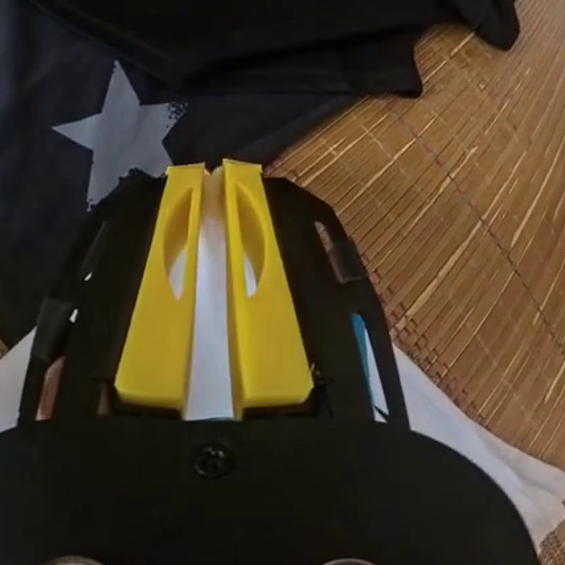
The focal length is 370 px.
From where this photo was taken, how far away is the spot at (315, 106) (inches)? 8.0
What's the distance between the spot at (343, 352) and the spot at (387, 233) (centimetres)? 14.7
